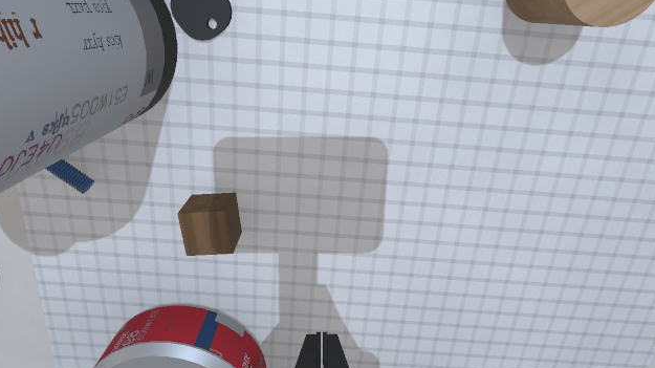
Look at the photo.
A straight line from the spot at pixel column 435, row 92 to the block @ column 210, row 223 would be 11.1 cm long.
Of the spot at pixel column 94, row 206 and the spot at pixel column 184, row 44, the more remote from the camera is the spot at pixel column 94, row 206.
Along the camera's viewing axis, the block @ column 210, row 223 is 18.3 cm out.
Judging by eye, the spot at pixel column 435, row 92 is 18.1 cm from the camera.
Measured in 3D, the distance from the spot at pixel column 604, row 352 to the spot at pixel column 402, row 147 is 16.6 cm.
The spot at pixel column 108, row 311 lies at roughly 22.6 cm from the camera.
Measured from the camera, the farther of the spot at pixel column 604, row 352 and the spot at pixel column 402, row 147 is the spot at pixel column 604, row 352.
